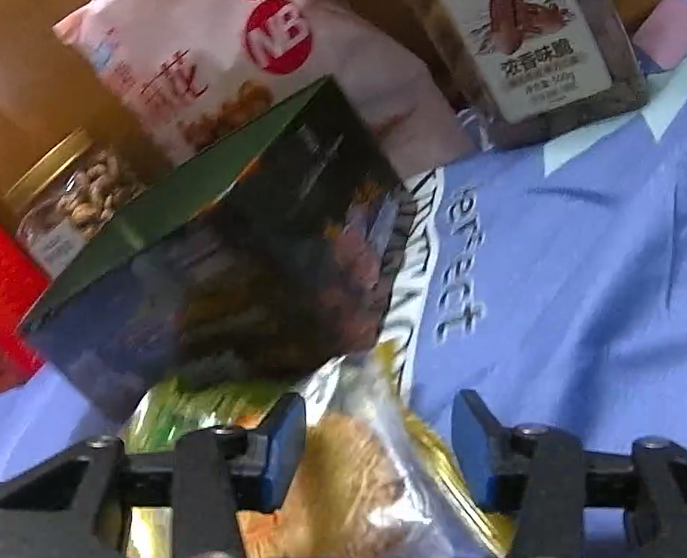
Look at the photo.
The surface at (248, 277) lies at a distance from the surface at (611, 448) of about 136 millimeters.
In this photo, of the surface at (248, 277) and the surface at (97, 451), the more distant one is the surface at (248, 277).
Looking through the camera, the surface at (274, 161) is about 214 millimeters away.
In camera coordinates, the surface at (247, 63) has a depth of 304 millimeters.
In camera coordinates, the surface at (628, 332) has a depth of 144 millimeters.
